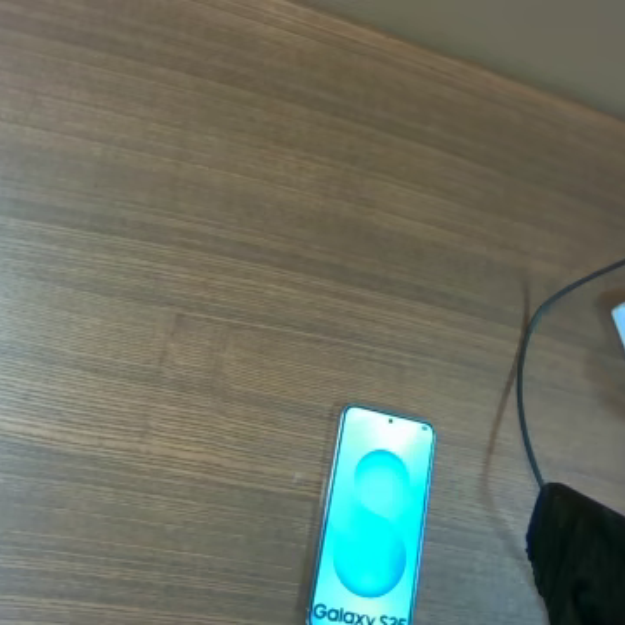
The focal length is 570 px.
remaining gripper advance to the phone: 21.0cm
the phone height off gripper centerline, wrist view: down by 21.6cm
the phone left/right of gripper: right
